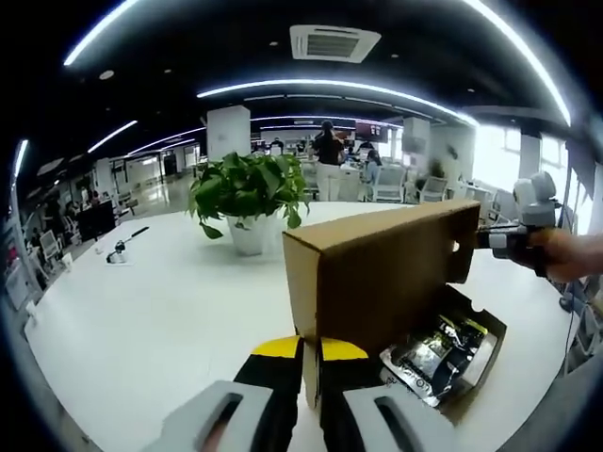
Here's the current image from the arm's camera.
what depth is the surface at (x=183, y=180) at
[cm]
About 428 centimeters.
In this picture, how far from the camera is the surface at (x=264, y=149)? [cm]
About 499 centimeters.
Estimate the camera's range to the surface at (x=243, y=347). [cm]
It's about 29 centimeters away.
Need depth of the surface at (x=448, y=278) from the camera. [cm]
That's 29 centimeters.
Estimate the distance that separates the surface at (x=448, y=278) and the surface at (x=361, y=377). [cm]
That's roughly 32 centimeters.
Quick one: how much further out is the surface at (x=325, y=82) than the surface at (x=361, y=377)? [cm]
My estimate is 279 centimeters.
I'd like the distance from the camera to the surface at (x=433, y=195). [cm]
Close to 256 centimeters.
